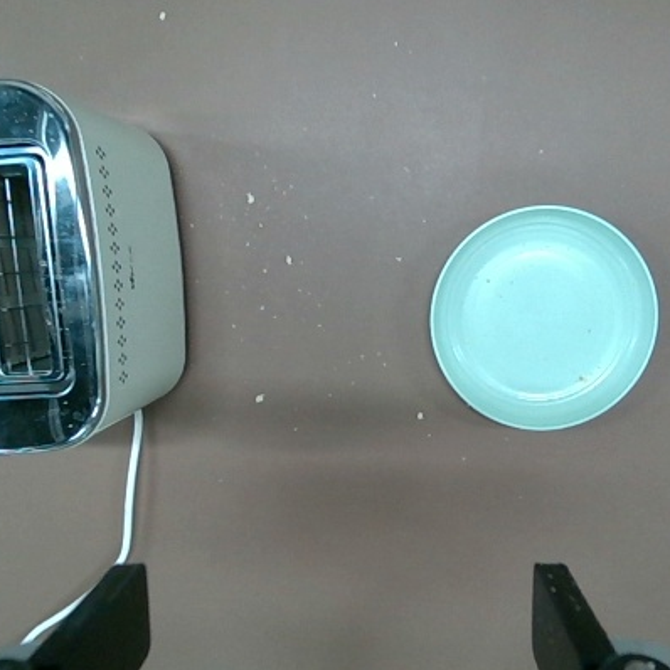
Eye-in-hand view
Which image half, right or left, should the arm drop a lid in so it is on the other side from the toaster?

Right.

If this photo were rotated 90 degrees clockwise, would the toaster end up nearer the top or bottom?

Top.

